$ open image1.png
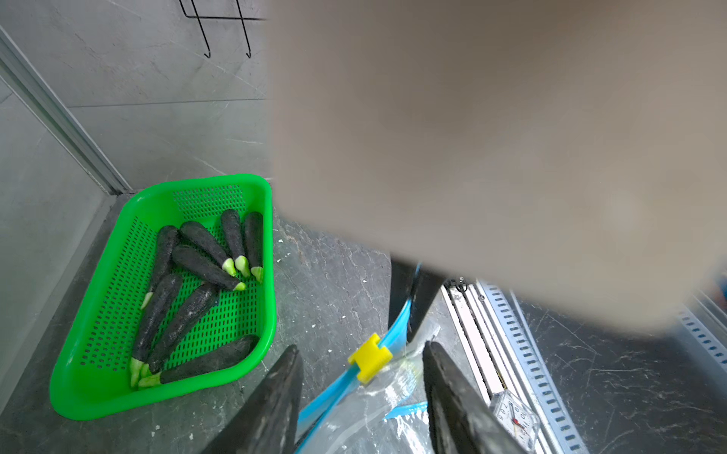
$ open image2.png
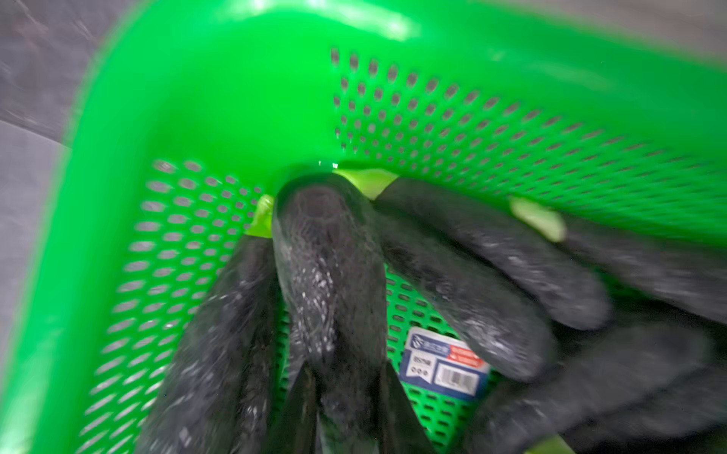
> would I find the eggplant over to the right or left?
Right
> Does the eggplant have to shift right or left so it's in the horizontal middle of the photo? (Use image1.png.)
Right
